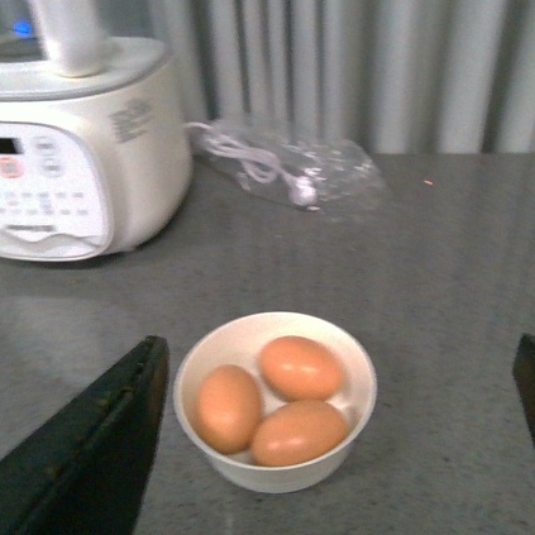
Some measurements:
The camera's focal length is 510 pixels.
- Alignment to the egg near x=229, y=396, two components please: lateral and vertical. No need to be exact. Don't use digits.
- Left: two inches / down: six inches.
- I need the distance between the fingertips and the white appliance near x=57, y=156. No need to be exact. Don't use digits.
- Fourteen inches.
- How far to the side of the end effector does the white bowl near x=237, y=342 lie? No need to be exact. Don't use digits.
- Left: two inches.
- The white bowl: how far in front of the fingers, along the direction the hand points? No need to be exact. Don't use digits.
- Seven inches.
